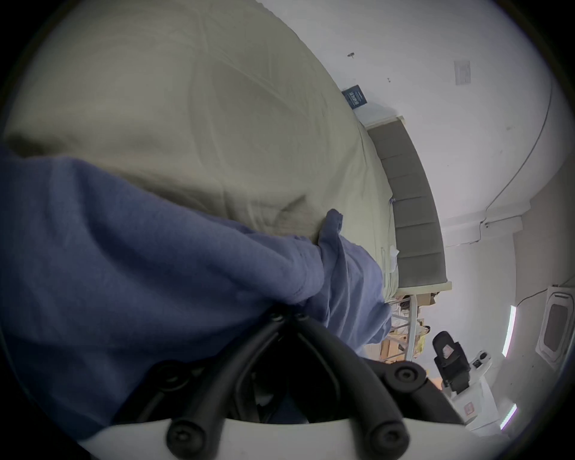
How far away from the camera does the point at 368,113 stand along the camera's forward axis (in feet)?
3.223

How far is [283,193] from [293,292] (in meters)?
0.088

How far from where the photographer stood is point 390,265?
67.1 cm

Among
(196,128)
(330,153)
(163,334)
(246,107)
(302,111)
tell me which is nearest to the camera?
(163,334)

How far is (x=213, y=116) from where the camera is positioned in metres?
0.098

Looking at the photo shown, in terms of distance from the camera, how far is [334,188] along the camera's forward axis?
0.258 metres

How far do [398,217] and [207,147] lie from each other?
995 millimetres

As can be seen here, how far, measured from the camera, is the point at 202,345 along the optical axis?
0.073 meters

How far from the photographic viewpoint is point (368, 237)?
16.04 inches

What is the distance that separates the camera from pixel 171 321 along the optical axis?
0.064 metres

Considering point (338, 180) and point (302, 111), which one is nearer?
point (302, 111)

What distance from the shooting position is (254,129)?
130mm

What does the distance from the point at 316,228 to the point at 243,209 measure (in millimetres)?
97

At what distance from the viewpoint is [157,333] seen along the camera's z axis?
58mm

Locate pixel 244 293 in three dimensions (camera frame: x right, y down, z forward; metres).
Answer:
(-0.024, 0.035, 0.089)

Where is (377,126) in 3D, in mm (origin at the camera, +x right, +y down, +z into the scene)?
(663, -771, 996)

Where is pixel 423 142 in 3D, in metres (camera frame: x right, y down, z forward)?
(1.281, -0.840, 1.134)

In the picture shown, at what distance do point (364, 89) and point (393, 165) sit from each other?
55.3cm

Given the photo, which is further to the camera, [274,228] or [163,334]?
[274,228]

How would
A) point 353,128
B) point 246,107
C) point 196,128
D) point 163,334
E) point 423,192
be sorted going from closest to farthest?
1. point 163,334
2. point 196,128
3. point 246,107
4. point 353,128
5. point 423,192

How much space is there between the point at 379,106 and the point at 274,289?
1.405 m

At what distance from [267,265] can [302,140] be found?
0.576 feet

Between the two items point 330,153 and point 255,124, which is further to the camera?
point 330,153
